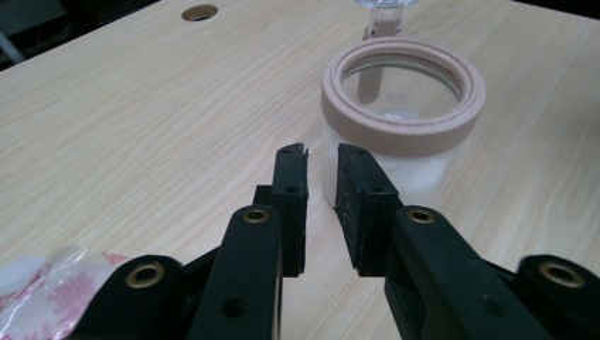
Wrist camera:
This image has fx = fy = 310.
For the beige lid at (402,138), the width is 72 mm.
